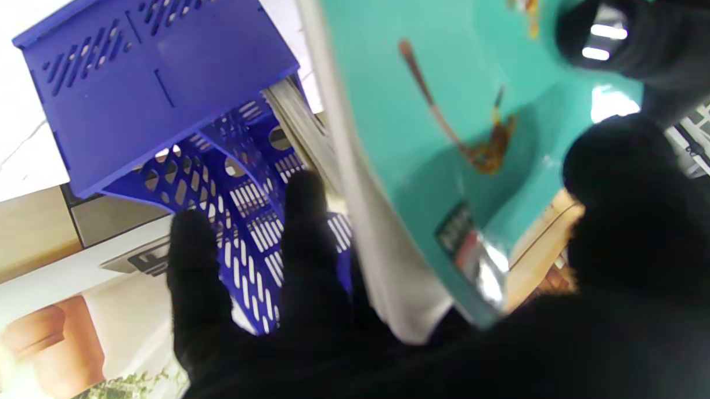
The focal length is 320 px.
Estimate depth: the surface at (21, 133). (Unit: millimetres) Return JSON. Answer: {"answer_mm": 248}
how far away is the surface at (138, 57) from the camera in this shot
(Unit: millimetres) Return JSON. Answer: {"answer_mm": 188}
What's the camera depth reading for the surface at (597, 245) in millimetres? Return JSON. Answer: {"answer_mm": 62}
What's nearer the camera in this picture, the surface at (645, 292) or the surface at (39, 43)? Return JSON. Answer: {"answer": "surface at (645, 292)"}
